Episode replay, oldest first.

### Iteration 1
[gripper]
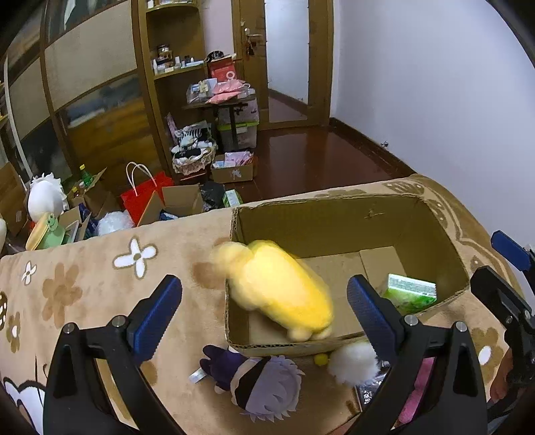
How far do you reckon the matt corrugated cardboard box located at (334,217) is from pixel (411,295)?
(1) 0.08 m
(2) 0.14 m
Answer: 2

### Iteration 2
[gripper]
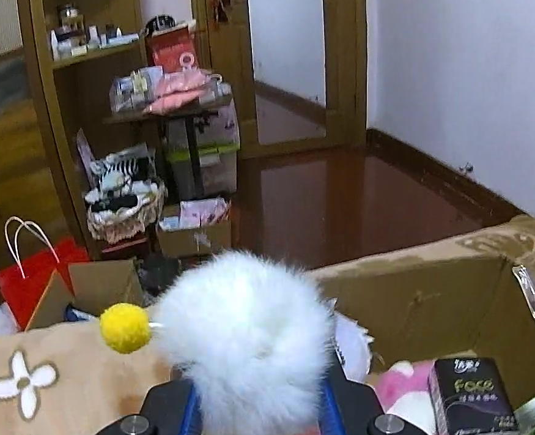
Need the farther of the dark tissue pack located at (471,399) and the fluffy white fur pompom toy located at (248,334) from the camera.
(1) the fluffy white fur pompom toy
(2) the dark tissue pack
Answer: 2
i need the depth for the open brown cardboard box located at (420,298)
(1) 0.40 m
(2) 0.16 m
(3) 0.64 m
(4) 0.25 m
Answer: 4
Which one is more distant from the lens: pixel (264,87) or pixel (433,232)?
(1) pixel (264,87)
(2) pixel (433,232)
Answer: 1
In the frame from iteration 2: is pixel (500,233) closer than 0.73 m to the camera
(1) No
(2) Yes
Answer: 2
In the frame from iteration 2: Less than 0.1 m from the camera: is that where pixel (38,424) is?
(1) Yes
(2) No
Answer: 2
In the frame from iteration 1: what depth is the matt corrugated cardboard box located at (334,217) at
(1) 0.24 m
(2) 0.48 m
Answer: 1
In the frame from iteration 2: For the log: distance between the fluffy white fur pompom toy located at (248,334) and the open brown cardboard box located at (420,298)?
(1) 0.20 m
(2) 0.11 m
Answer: 1
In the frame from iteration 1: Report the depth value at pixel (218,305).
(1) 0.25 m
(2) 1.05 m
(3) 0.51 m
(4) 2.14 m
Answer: 1
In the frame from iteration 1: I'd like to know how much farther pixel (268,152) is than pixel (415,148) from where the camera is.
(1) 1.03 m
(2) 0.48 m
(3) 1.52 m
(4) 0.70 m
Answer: 2
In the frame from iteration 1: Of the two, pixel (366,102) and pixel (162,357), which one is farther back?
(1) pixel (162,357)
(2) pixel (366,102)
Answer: 2
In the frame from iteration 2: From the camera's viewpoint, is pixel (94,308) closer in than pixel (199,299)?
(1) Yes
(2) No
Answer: 2
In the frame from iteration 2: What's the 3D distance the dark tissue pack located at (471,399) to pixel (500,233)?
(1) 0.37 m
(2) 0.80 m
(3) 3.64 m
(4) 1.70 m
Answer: 1
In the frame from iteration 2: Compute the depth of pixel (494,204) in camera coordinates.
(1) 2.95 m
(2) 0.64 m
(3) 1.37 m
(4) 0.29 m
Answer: 3
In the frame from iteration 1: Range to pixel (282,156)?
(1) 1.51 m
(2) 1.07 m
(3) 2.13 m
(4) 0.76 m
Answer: 1
